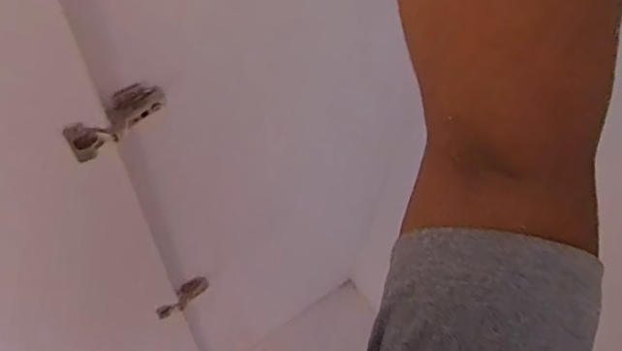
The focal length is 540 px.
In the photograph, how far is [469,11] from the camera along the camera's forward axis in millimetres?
221

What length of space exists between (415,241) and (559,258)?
6.0cm

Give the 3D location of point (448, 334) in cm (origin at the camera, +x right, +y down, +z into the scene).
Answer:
(5.6, 6.5, 22.3)

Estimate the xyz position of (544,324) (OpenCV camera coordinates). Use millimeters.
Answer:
(95, 60, 220)

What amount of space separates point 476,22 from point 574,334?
0.445 feet

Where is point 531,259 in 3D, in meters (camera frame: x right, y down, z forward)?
(0.089, 0.034, 0.219)

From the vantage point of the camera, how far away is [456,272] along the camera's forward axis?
0.225m

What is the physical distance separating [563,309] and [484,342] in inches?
1.43

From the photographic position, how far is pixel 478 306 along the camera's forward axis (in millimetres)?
219

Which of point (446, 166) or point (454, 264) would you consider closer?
point (454, 264)

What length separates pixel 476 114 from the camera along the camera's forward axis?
0.237 metres

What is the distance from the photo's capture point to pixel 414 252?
0.795 ft

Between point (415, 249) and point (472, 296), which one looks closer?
point (472, 296)

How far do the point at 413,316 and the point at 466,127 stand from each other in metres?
0.086

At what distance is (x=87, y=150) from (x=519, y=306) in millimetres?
487

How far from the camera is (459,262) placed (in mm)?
226

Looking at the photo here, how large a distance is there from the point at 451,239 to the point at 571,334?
6.2cm

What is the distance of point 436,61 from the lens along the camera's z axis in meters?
0.240

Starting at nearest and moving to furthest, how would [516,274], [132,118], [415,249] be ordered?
[516,274]
[415,249]
[132,118]

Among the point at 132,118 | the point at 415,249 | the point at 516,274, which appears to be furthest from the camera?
the point at 132,118

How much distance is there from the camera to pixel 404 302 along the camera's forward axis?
241 millimetres

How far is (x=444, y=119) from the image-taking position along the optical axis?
25.0 centimetres

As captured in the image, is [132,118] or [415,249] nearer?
[415,249]
